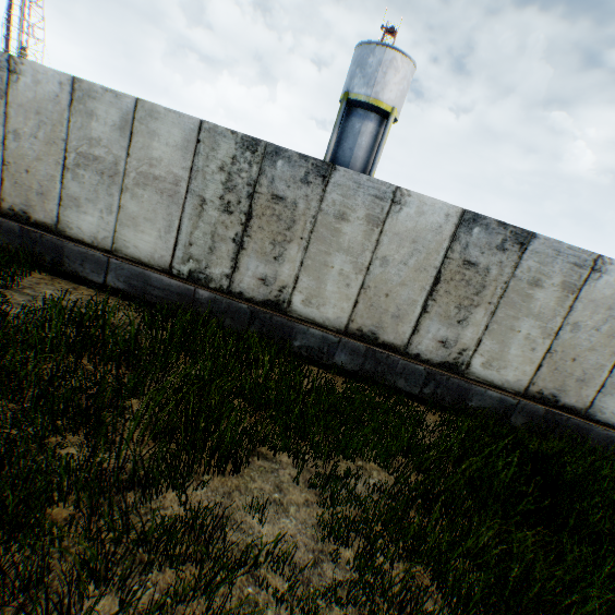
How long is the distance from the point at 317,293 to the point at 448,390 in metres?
3.23

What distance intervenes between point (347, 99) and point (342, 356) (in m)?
20.4

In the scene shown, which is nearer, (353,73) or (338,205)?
(338,205)

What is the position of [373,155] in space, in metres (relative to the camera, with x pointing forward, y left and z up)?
(22.73, -4.41, 10.14)

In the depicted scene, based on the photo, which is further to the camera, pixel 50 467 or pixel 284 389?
pixel 284 389

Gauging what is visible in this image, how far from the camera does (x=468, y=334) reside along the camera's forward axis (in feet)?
21.5

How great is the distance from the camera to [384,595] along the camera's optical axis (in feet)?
10.6

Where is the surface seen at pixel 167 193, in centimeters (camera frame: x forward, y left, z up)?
(661, 263, 216)

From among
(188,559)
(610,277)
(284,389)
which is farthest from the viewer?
(610,277)

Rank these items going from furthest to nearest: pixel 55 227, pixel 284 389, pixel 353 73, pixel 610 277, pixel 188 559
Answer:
pixel 353 73 → pixel 55 227 → pixel 610 277 → pixel 284 389 → pixel 188 559

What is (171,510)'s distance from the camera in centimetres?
346

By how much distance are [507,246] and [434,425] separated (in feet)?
11.1

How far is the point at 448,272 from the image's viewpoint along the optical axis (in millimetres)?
6292

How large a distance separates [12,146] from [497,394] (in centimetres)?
1050

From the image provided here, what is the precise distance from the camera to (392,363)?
688 cm

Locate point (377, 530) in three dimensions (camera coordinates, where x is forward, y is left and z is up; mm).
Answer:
(3911, -785, -2459)

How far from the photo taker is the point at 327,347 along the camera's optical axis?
275 inches

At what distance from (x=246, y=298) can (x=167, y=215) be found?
7.15 feet

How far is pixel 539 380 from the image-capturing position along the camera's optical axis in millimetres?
6603

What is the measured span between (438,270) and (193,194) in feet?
15.7

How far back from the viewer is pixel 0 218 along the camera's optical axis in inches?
283

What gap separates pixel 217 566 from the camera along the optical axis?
9.28ft

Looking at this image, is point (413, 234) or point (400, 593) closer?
point (400, 593)
